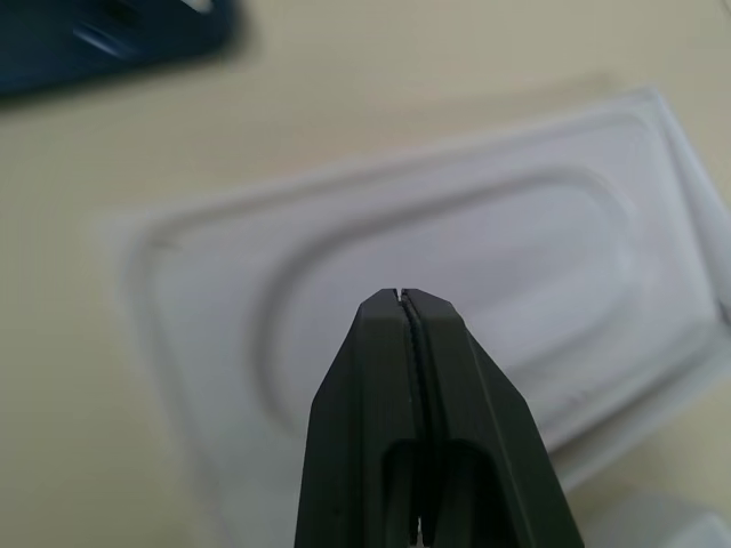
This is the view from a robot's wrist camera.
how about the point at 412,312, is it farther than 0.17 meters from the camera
nope
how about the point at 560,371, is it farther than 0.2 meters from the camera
nope
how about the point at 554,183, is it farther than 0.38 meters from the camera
nope
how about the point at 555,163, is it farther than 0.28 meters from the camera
nope
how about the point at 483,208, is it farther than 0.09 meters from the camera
yep
